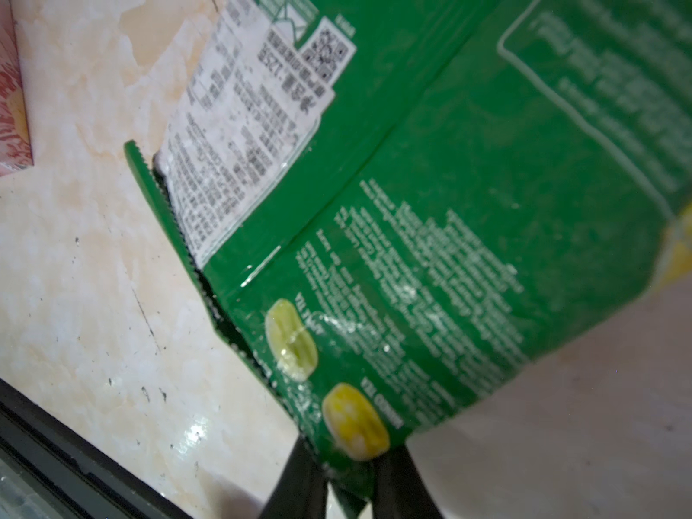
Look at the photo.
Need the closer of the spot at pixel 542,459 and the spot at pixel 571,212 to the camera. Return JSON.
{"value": "spot at pixel 571,212"}
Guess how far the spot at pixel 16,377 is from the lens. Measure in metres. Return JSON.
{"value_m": 0.217}
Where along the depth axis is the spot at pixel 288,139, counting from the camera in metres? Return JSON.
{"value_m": 0.069}
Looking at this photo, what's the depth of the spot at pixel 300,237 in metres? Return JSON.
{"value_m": 0.067}
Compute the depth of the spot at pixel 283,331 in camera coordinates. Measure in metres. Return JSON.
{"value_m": 0.069}
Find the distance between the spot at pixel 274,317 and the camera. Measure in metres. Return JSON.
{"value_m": 0.070}
